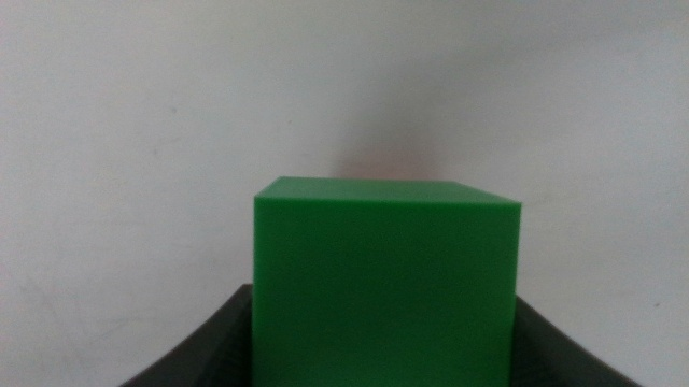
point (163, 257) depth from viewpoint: 0.21 m
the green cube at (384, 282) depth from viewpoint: 0.10 m
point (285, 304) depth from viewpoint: 0.10 m
